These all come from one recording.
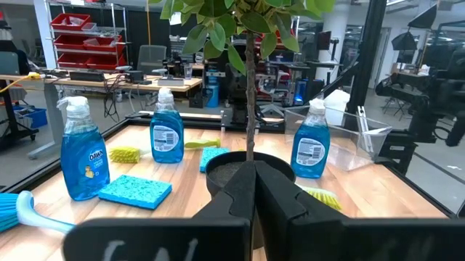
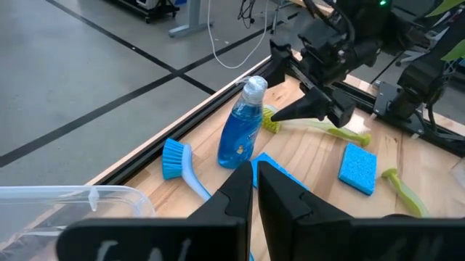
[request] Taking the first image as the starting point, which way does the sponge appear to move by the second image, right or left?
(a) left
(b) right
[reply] b
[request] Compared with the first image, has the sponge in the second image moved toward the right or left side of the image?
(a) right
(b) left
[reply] a
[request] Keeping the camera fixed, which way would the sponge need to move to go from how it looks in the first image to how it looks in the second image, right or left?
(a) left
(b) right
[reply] b
